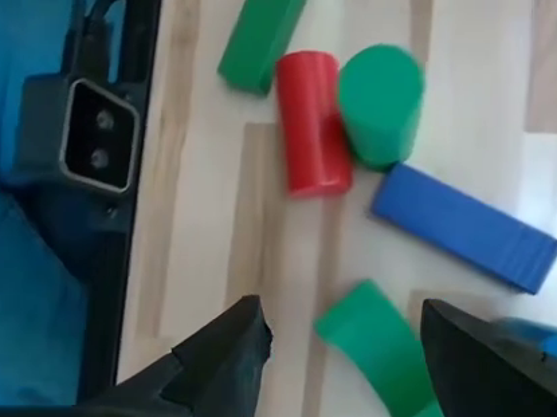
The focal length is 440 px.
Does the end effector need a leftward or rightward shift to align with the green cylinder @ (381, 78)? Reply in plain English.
Relative to the gripper, the green cylinder @ (381, 78) is on the right.
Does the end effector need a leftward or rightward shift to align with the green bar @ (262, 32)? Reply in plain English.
Relative to the gripper, the green bar @ (262, 32) is on the left.
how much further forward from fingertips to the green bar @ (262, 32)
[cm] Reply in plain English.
To be level with the green bar @ (262, 32), the gripper must still advance 13.1cm.
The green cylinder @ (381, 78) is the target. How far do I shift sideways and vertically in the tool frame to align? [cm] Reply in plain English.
The alignment correction needed for the green cylinder @ (381, 78) in the gripper's frame is 1.5cm to the right and 5.5cm up.
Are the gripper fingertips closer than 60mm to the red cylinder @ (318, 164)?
nope
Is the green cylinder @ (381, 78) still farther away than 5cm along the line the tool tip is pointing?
yep
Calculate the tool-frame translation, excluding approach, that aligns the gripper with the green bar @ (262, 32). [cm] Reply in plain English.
The in-plane displacement from the gripper axis to the green bar @ (262, 32) amounts to 3.1cm to the left and 7.5cm up.
